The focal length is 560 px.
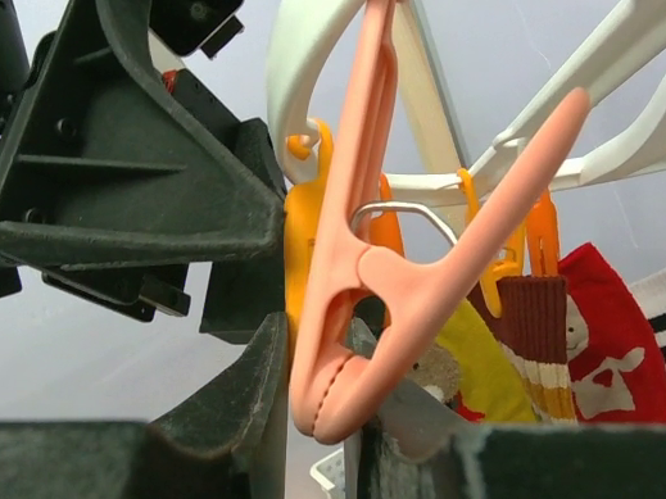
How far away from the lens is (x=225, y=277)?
0.759 feet

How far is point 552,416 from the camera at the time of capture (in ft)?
0.774

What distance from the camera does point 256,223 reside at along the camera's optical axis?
0.472 ft

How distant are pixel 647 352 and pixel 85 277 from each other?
252 mm

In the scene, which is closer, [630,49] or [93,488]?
[93,488]

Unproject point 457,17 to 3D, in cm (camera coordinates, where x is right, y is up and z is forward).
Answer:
(16.9, 31.6, 76.4)

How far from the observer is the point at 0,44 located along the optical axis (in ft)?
0.780

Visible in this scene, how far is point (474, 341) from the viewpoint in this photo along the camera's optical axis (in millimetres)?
237

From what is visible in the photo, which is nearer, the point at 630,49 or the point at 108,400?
the point at 630,49

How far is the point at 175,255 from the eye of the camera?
0.146 meters

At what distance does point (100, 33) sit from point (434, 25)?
70.3cm

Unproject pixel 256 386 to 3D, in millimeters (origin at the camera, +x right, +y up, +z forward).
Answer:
(-13, -23, 94)

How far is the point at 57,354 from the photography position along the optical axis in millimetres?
590

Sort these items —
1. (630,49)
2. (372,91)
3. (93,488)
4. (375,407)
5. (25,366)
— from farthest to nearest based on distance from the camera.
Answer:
(25,366), (630,49), (372,91), (375,407), (93,488)

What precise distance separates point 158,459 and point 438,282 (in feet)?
0.188

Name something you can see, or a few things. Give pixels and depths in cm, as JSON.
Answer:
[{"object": "pink clip", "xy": [361, 270], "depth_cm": 9.9}]

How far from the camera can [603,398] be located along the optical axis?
0.268 metres

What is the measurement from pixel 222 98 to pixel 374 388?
2.081 ft
